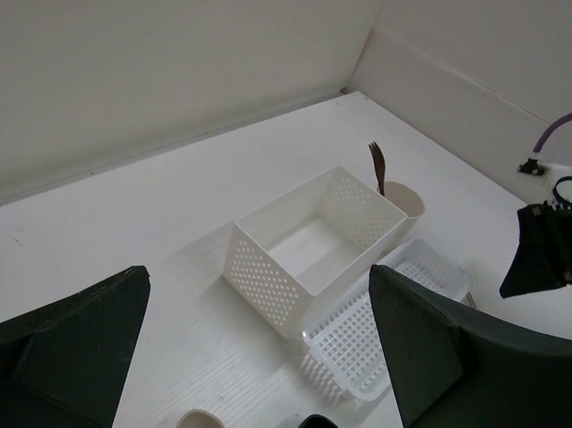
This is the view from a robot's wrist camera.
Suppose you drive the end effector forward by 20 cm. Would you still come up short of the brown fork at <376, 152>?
yes

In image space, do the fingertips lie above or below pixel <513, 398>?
above

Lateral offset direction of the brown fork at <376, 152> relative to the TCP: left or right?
right

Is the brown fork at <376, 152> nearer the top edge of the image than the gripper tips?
yes

